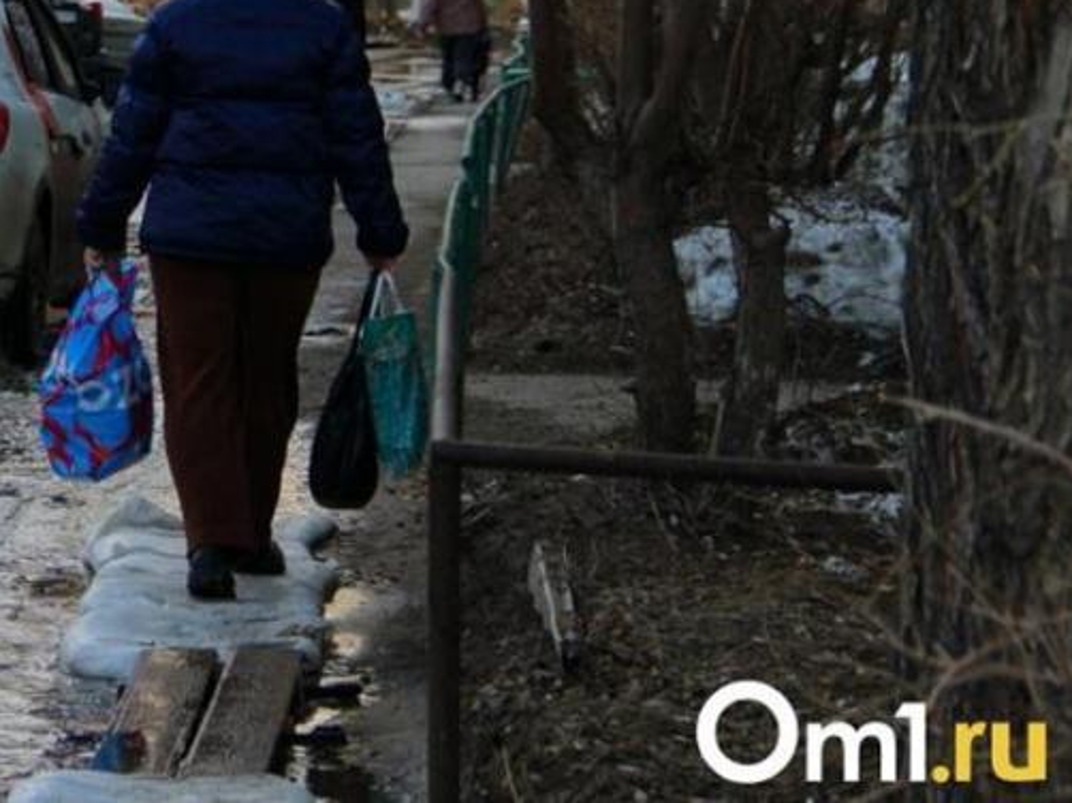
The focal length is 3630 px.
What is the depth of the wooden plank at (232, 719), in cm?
708.2
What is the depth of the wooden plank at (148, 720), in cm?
712.5
